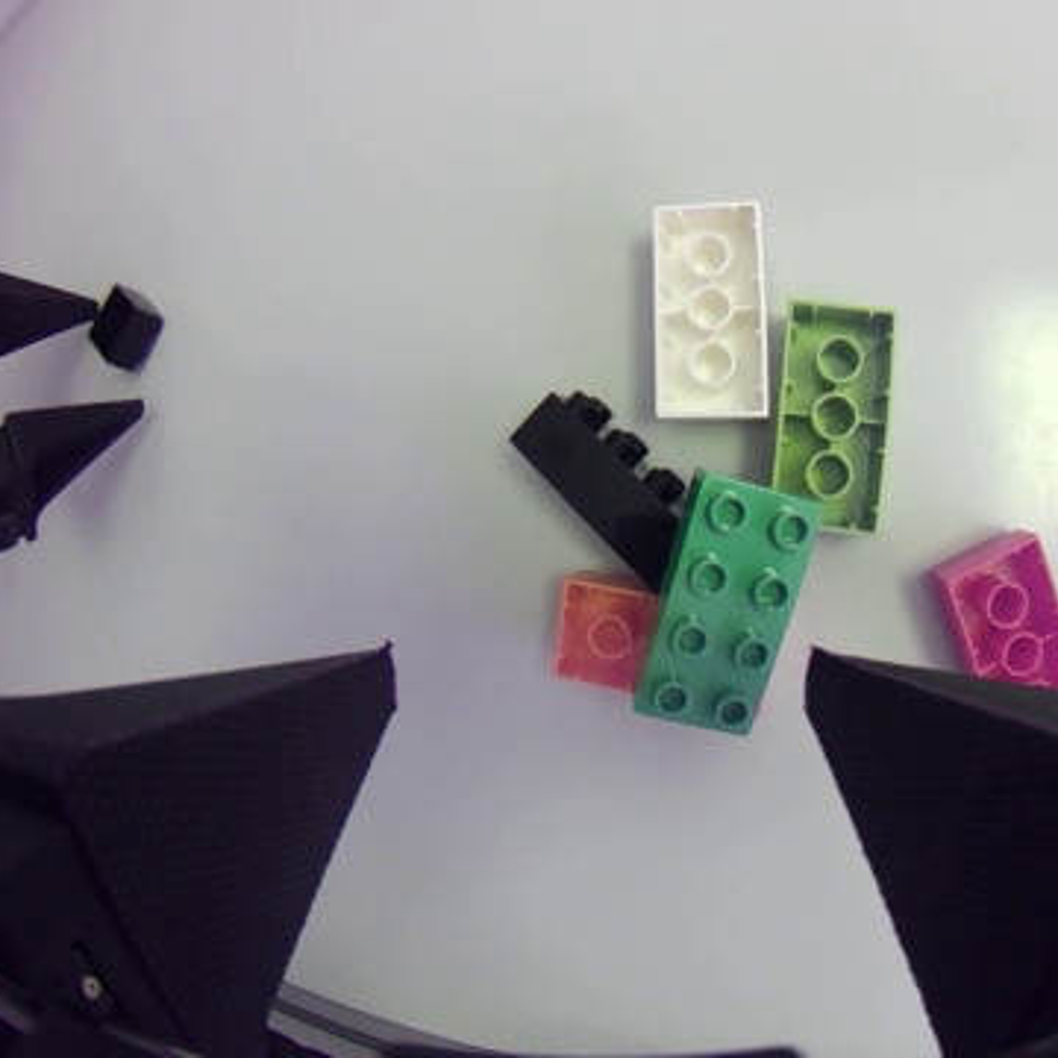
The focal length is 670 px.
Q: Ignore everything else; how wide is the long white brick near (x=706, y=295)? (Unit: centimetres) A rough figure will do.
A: 3
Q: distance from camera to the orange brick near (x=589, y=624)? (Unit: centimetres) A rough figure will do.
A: 20
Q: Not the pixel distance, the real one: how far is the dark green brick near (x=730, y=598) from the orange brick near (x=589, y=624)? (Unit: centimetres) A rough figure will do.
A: 5
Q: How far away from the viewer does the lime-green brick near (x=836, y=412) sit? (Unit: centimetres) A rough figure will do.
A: 18
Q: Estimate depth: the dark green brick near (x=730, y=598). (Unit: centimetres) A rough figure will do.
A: 16
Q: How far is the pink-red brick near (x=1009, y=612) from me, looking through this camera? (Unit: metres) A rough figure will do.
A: 0.16
